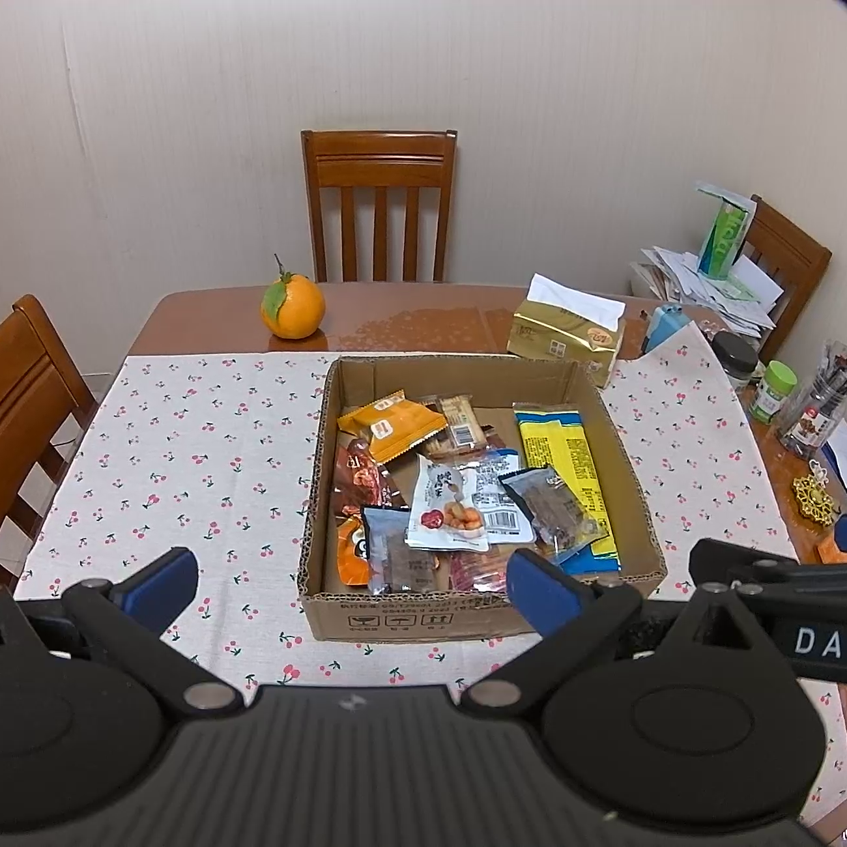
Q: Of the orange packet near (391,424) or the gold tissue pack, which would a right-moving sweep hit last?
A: The gold tissue pack
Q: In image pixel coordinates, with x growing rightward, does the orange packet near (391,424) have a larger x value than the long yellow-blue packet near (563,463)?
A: No
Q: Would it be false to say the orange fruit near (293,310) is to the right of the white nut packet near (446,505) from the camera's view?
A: Yes
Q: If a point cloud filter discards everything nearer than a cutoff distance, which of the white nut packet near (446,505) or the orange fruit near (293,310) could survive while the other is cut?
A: The orange fruit
